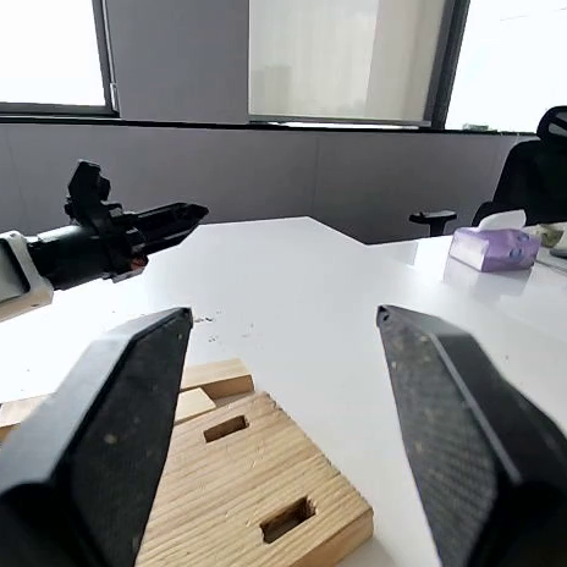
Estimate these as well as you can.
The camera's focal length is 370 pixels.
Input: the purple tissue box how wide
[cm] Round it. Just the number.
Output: 7
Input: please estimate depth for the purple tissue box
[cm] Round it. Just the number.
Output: 67
